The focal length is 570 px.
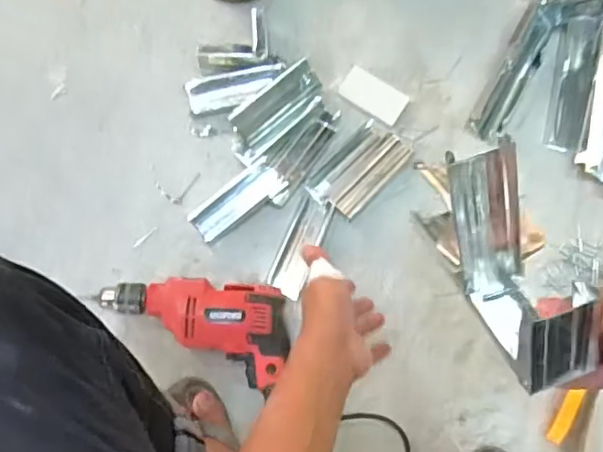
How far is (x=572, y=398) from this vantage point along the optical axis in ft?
2.332

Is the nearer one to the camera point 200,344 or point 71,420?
point 71,420

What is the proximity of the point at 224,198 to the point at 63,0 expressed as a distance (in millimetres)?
392

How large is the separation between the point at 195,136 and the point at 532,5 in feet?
1.694

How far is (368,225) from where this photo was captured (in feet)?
2.593

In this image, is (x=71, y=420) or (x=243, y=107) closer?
(x=71, y=420)

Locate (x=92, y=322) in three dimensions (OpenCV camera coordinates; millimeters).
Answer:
(-126, 58, 341)

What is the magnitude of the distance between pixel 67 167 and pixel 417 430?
0.581 metres

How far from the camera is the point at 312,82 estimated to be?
800 mm

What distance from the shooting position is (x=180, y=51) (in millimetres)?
818

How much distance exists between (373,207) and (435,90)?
20.7cm

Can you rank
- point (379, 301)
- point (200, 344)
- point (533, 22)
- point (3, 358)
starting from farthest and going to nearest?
point (533, 22) > point (379, 301) > point (200, 344) > point (3, 358)

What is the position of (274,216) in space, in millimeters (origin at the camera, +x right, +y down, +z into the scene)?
(-36, -12, 766)

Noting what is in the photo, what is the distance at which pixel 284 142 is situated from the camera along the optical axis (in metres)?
0.781

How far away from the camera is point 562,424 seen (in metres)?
0.706

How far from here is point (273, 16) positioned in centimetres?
85.4

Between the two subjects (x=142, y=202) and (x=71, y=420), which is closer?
(x=71, y=420)

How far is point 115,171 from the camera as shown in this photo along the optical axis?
78.0cm

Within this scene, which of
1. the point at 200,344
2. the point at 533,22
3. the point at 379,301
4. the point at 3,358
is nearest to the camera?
the point at 3,358

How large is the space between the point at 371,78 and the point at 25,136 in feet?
1.603

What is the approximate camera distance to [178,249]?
759 mm

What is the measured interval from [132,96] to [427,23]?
1.487 feet

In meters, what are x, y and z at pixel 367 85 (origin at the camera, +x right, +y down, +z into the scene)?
(0.095, -0.202, 0.826)
